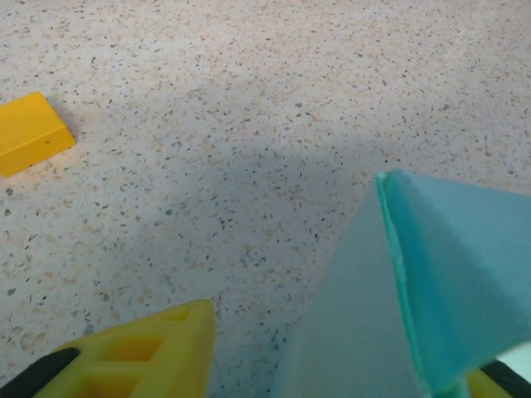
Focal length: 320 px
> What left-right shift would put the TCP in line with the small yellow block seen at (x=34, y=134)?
I'd say 11.9 cm to the left.
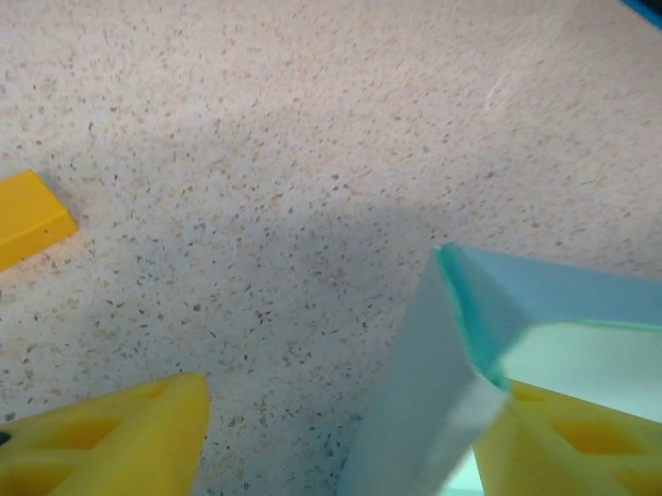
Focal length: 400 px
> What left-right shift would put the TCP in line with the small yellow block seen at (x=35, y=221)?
I'd say 12.8 cm to the left.
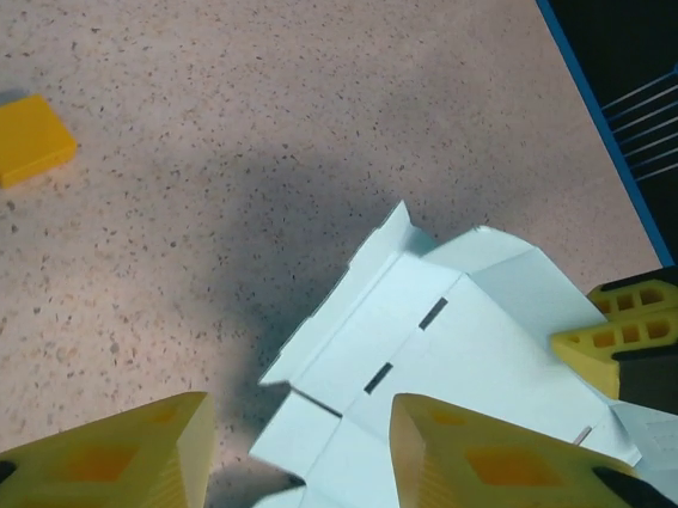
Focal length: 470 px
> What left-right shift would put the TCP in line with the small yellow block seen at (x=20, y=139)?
I'd say 13.3 cm to the left.
